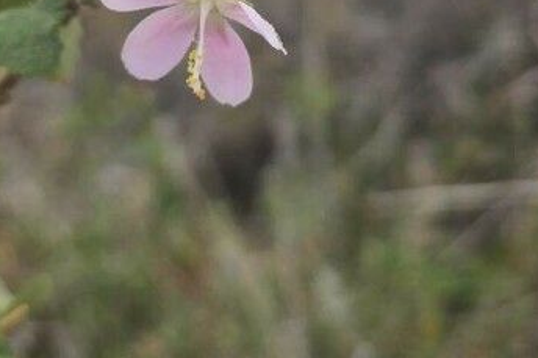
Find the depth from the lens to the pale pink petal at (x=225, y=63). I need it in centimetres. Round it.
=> 36 cm.
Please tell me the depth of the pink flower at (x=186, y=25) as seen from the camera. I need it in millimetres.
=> 360 mm or so.
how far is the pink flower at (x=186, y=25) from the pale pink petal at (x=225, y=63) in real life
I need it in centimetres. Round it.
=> roughly 1 cm
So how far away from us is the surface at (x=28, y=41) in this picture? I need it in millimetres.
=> 335 mm.
